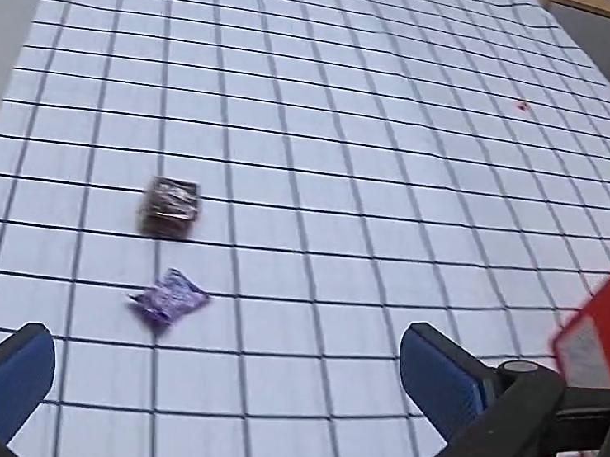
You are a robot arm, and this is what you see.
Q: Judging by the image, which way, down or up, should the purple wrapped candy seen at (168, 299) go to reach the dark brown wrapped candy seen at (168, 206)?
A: up
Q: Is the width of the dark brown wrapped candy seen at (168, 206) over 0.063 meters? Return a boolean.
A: false
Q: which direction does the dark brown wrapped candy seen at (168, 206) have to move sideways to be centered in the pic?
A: right
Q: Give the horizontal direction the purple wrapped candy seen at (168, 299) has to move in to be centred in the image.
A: right
